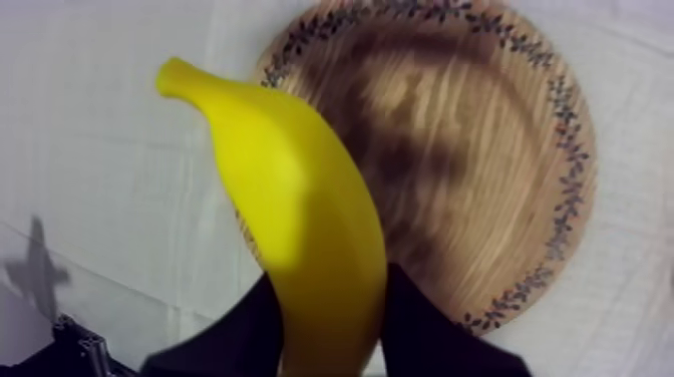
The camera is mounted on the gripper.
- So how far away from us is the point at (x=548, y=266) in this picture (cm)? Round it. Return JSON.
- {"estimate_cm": 29}
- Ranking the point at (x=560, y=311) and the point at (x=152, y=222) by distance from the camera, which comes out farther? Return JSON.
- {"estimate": "point at (x=152, y=222)"}
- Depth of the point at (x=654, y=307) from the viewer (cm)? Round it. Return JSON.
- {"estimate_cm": 28}
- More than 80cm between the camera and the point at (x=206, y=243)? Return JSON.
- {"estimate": false}
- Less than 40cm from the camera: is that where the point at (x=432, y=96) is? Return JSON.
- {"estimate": true}
